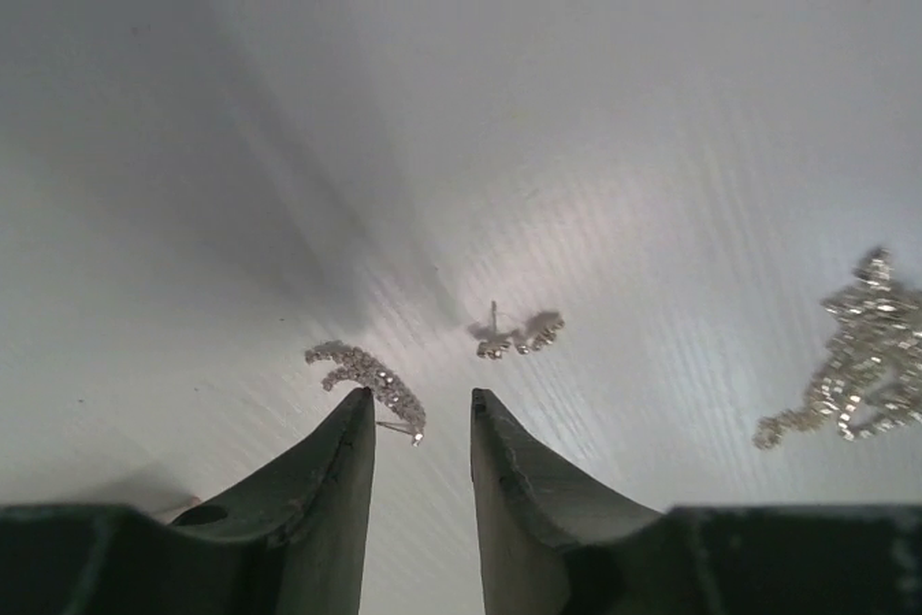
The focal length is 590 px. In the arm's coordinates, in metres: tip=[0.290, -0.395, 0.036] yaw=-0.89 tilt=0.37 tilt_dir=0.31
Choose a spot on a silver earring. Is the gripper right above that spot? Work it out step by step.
Silver earring: at (361, 369)
Where the gripper would land: (411, 356)
Error right in the image ≈ -0.015 m
Error up in the image ≈ -0.004 m
Image right, in the arm's axes = (cos(yaw), sin(yaw)) = (cos(-0.89), sin(-0.89)) = (0.629, -0.777)
Image up, in the arm's axes = (-sin(yaw), cos(yaw)) = (0.777, 0.629)
Move = error right × image right + error up × image up = -0.015 × (0.629, -0.777) + (-0.004) × (0.777, 0.629) = (-0.013, 0.009) m
Target = tip + move = (0.290, -0.395) + (-0.013, 0.009) = (0.277, -0.386) m
Length of the move = √((-0.013)² + 0.009²) = 0.016 m
Lined up (within 0.02 m)? 0.016 < 0.02, so yes
